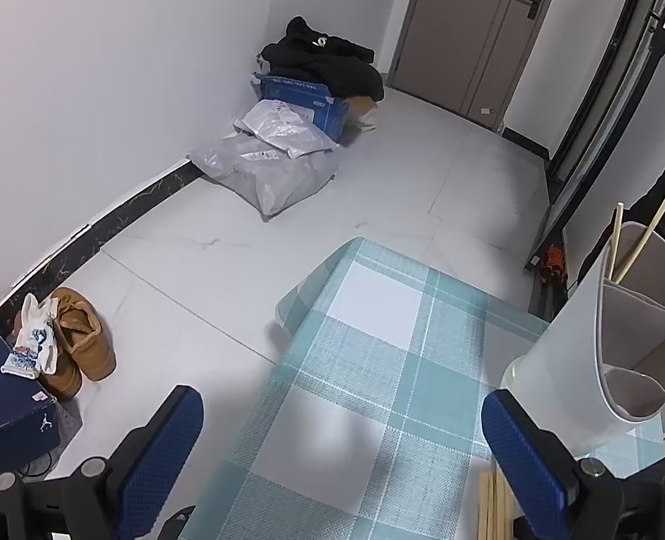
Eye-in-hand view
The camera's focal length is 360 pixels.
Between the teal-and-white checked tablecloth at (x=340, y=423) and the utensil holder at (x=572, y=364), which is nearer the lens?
The utensil holder.

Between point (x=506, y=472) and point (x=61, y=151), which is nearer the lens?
Point (x=506, y=472).

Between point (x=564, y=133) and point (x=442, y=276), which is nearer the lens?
Point (x=442, y=276).

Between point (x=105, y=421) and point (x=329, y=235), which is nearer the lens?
Point (x=105, y=421).

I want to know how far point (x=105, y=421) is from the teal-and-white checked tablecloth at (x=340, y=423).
About 57.5 cm.

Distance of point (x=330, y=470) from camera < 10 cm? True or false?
False.

